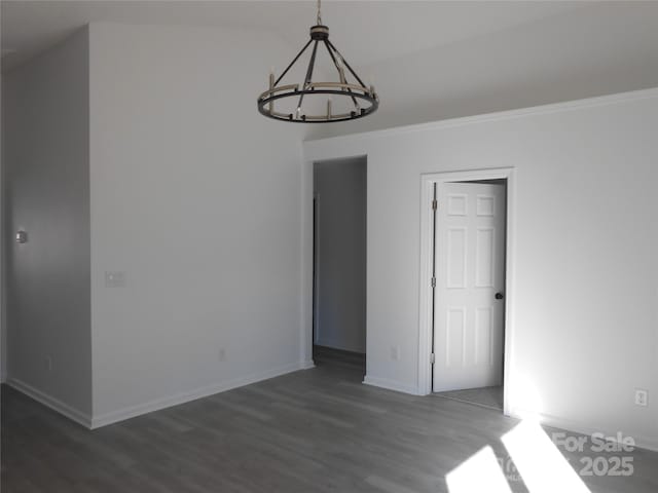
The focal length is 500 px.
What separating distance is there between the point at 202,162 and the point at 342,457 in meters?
2.89

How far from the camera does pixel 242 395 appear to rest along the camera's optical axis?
4766 mm

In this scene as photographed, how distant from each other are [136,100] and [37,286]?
6.77ft

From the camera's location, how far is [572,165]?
153 inches

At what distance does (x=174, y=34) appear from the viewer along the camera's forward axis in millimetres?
4430

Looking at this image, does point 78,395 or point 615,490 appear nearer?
point 615,490

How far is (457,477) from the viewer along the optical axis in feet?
10.4

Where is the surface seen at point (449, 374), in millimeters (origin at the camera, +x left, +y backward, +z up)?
(-1182, -4875, -1252)

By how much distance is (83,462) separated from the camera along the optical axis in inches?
133

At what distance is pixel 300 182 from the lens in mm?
5695

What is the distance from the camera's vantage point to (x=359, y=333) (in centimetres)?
660

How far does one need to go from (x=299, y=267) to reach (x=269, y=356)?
1.05 metres

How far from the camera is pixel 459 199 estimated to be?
4.83m

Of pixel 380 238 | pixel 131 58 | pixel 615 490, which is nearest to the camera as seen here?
pixel 615 490

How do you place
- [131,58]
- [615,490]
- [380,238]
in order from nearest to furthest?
[615,490] → [131,58] → [380,238]

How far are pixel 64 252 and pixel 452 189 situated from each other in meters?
3.56

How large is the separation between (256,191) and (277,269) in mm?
881

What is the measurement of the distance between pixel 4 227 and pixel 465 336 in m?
4.93

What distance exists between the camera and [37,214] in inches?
186

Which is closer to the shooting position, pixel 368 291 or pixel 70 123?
pixel 70 123

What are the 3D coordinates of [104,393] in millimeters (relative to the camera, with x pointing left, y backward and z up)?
(1830, -4059, -1202)

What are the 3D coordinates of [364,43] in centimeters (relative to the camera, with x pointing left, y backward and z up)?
(-37, -517, 211)

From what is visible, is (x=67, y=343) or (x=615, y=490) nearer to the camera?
(x=615, y=490)
